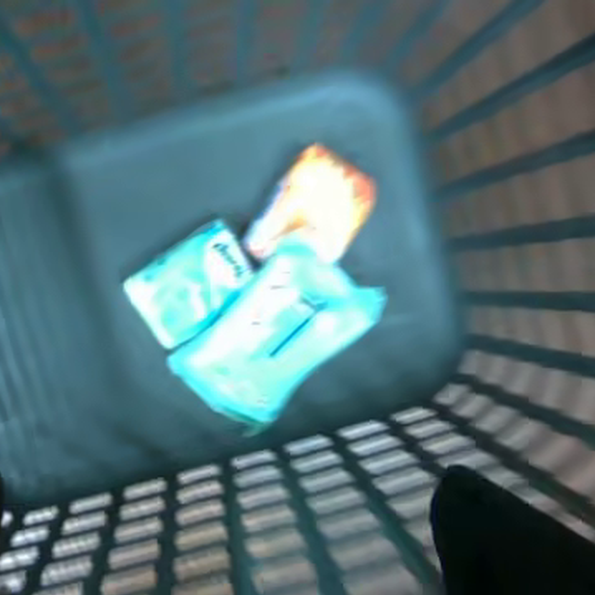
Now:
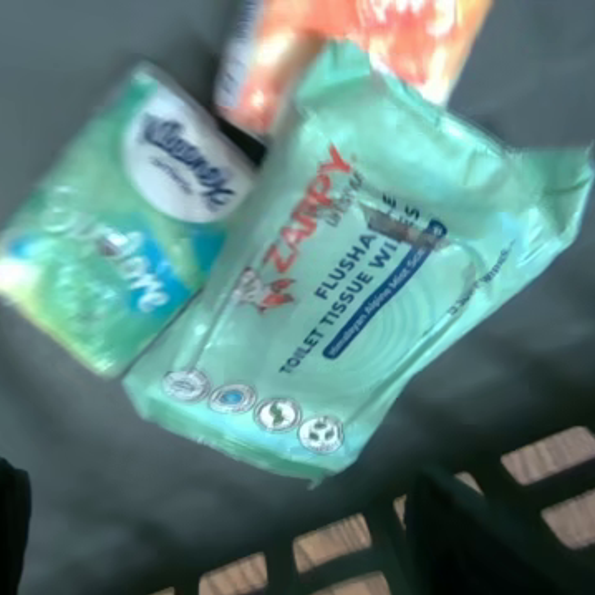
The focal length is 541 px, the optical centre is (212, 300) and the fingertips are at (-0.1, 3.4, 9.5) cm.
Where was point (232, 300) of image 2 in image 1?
[234, 323]
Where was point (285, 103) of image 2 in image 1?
[273, 248]
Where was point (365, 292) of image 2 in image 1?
[292, 328]
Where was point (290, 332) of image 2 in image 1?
[256, 342]
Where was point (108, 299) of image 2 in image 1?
[181, 311]
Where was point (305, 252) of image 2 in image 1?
[269, 306]
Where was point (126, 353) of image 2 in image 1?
[180, 339]
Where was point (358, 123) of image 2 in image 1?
[301, 262]
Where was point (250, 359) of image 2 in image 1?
[236, 353]
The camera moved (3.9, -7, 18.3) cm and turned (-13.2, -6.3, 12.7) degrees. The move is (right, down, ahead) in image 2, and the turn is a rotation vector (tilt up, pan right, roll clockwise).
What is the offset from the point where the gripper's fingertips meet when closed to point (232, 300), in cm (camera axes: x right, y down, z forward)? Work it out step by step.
Same point in image 1: (234, 323)
Lens distortion: small
With the camera's turn undone = (234, 323) rotated by (13.2, 6.3, -12.7) degrees = (285, 185)
Disparity in y = 185 − 300 = -115 px
Pixels from centre = 185 − 300 = -115 px
Depth = (focal length × move down − pixels from centre × move ahead) ÷ disparity = (541 × (-7) − (-115) × 18.3) ÷ (-115) = (-3787 − (-2104.5)) ÷ (-115) = -1682.5 ÷ (-115) = 14.6 cm
Right of the camera = (x − centre x) × depth ÷ focal length = (232 − 212) × 14.6 ÷ 541 = 0.5 cm
Down from the camera = (y − centre y) × depth ÷ focal length = (300 − 300) × 14.6 ÷ 541 = 0.0 cm
Offset = (right, down, depth) − fingertips = (0.5, 0.0, 14.6) − (-0.1, 3.4, 9.5) = (0.6, -3.4, 5.1) cm
If I closed now, would that point be between the fingertips? no
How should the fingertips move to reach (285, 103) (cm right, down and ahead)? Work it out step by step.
Same point in image 1: (273, 248)
Lens distortion: small, but there's too little parallax to triangulate reliably
Depth ≈ 13.6 cm
Right of the camera = (x − centre x) × depth ÷ focal length = (285 − 212) × 13.6 ÷ 541 = 1.8 cm
Down from the camera = (y − centre y) × depth ÷ focal length = (103 − 300) × 13.6 ÷ 541 = -5.0 cm
Offset = (right, down, depth) − fingertips = (1.8, -5.0, 13.6) − (-0.1, 3.4, 9.5) = (1.9, -8.4, 4.1) cm
If I closed now, would that point be between the fingertips? no
